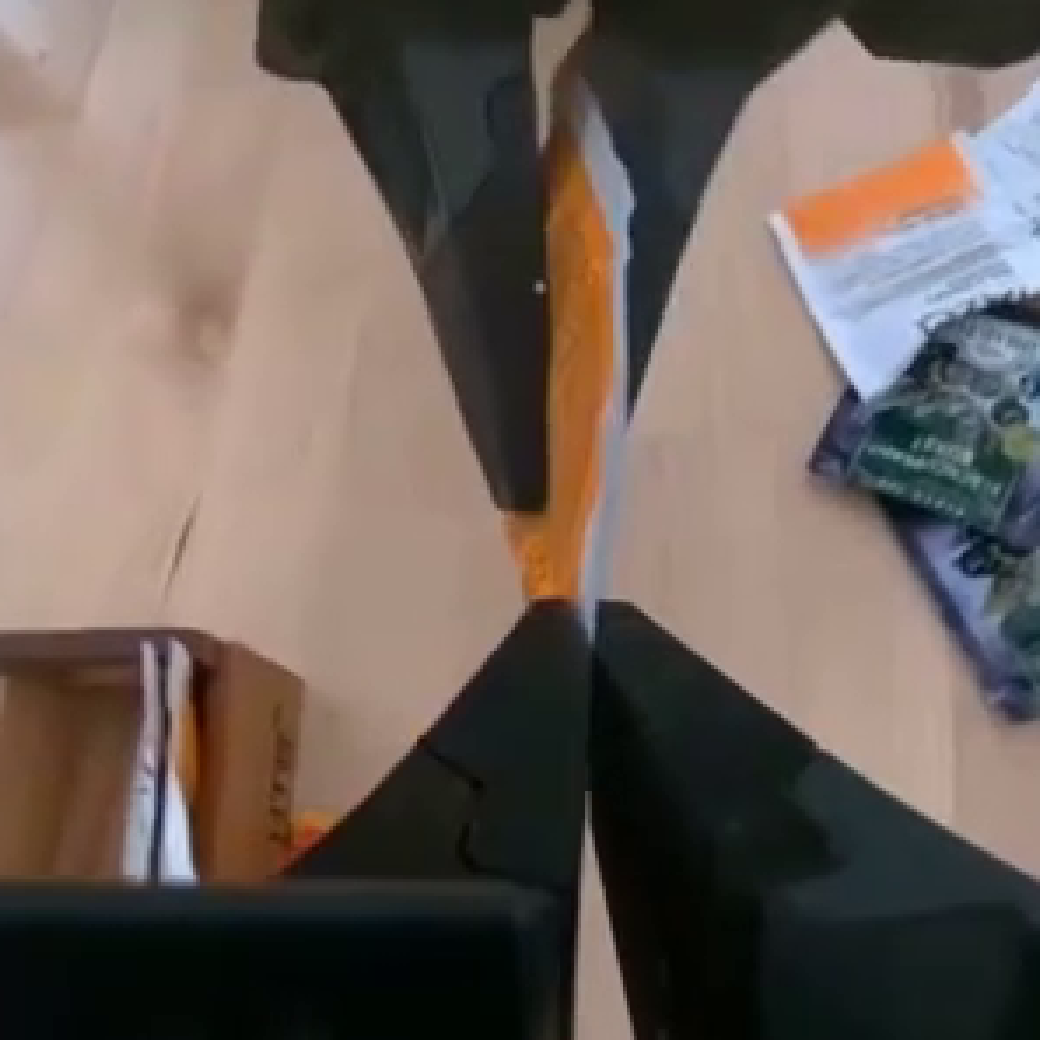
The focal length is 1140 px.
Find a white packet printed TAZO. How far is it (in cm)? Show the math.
Position in the image: (912, 250)
Edge pixels: (811, 312), (1002, 196)
Size in the image = √((1002 - 811)² + (312 - 196)²) = 223 px
Real size ≈ 6.7 cm
Distance from the camera = focal length × real size / size in the image = 1140 × 6.7 / 223 = 34.3 cm
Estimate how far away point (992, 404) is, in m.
0.320
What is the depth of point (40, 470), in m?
0.405
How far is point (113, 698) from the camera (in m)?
0.347
